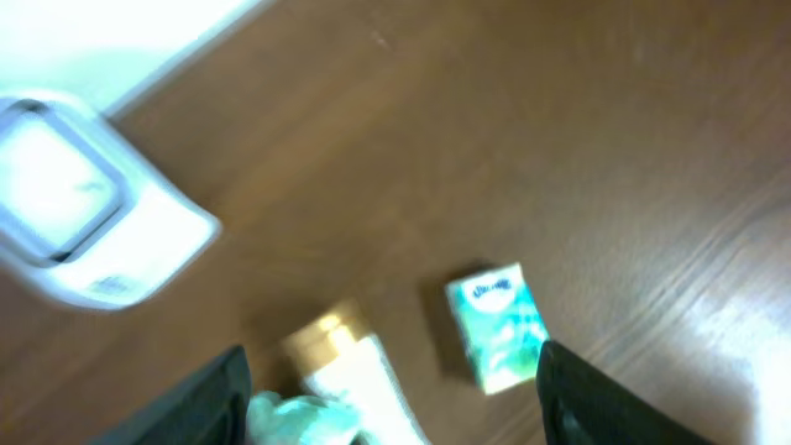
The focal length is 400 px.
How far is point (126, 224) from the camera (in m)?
0.245
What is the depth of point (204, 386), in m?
0.074
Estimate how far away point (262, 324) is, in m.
0.295
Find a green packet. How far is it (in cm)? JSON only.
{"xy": [492, 304], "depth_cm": 26.8}
